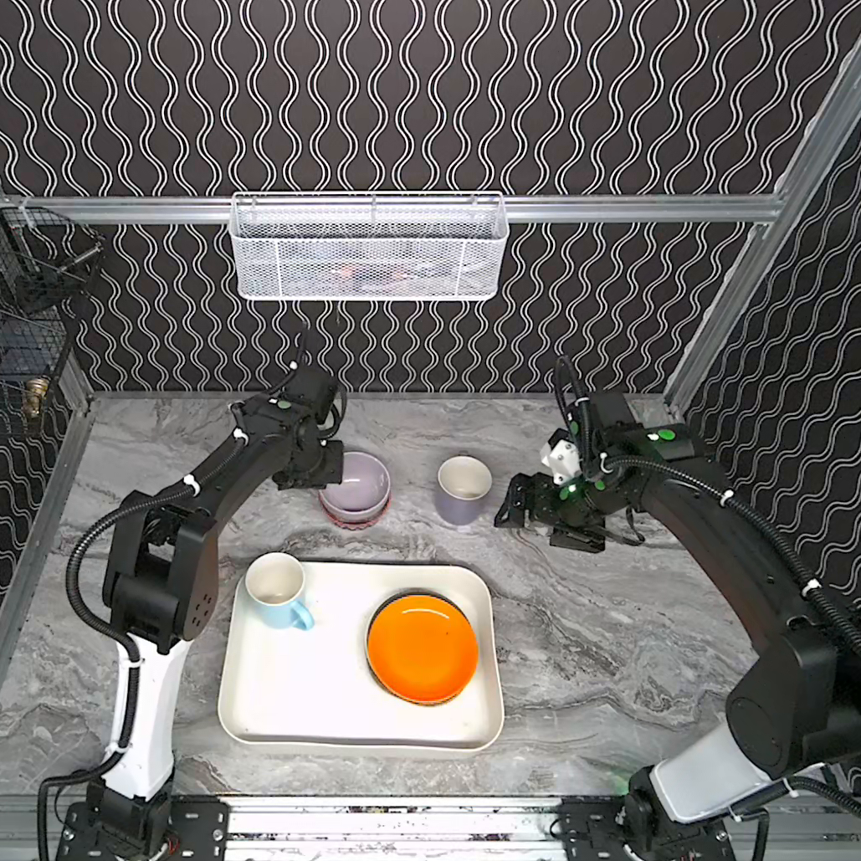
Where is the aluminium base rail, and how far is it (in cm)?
(279, 838), 76.8 cm
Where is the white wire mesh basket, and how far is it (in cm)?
(367, 247), 61.7 cm
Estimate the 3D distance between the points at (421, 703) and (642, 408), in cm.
73.5
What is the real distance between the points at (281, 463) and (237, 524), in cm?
35.4
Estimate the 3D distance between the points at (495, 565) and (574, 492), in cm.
31.1
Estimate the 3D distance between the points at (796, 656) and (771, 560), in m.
0.088
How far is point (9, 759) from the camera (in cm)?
81.8
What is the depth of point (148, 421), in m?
1.198
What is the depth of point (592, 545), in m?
0.777
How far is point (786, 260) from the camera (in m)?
0.963
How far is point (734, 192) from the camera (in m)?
0.945
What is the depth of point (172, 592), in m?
0.566
